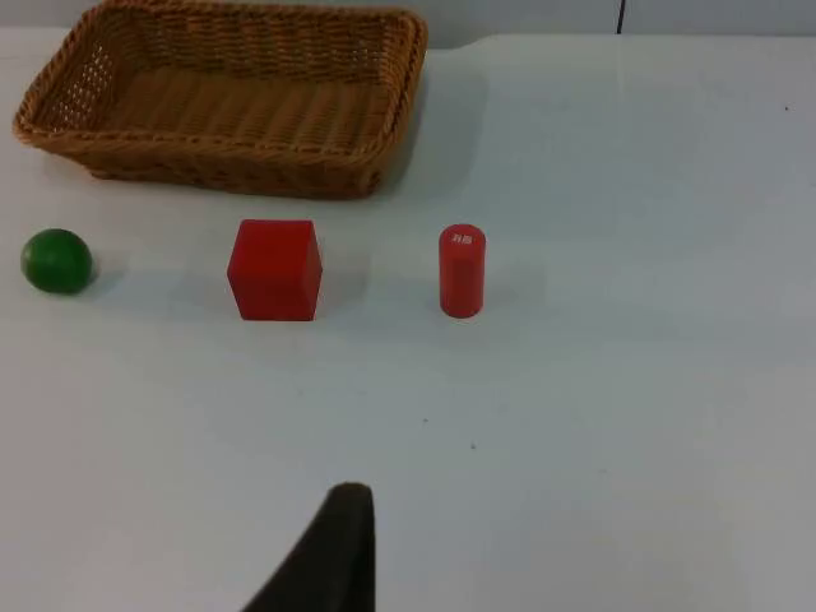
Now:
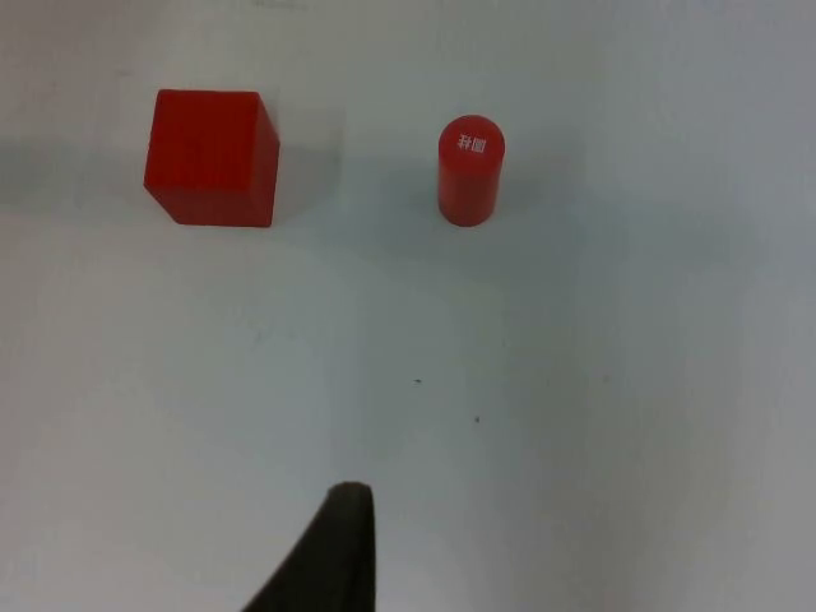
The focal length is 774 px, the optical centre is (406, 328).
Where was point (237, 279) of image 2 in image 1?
[286, 355]
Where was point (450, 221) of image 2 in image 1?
[449, 314]
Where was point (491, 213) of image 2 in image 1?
[480, 307]
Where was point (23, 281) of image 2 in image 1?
[122, 358]
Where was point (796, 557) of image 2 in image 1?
[743, 546]
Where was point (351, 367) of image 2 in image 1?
[371, 412]
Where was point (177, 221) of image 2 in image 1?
[244, 317]
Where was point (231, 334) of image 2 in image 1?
[278, 391]
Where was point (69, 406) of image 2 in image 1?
[146, 441]
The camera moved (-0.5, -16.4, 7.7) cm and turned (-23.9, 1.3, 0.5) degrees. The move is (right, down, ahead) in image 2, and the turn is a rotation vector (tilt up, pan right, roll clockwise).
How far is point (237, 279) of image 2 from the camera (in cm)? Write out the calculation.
Match in image 1: (286, 355)
Lens distortion: small
Without the rotation = (286, 355) rotated by (23.9, -1.3, -0.5) degrees = (256, 18)
Parallax in y = 18 − 279 = -261 px
Pixels from centre = 18 − 328 = -310 px
Depth = (focal length × move down − pixels from centre × move ahead) / parallax = (774 × (-16.4) − (-310) × 7.7) / (-261) = (-12693.6 − (-2387)) / (-261) = -10306.6 / (-261) = 39.5 cm
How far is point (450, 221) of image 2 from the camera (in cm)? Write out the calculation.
Match in image 1: (449, 314)
Lens distortion: small
Without the rotation = (449, 314) rotated by (23.9, -1.3, -0.5) degrees = (433, -32)
Parallax in y = -32 − 221 = -253 px
Pixels from centre = -32 − 328 = -360 px
Depth = (focal length × move down − pixels from centre × move ahead) / parallax = (774 × (-16.4) − (-360) × 7.7) / (-253) = (-12693.6 − (-2772)) / (-253) = -9921.6 / (-253) = 39.2 cm
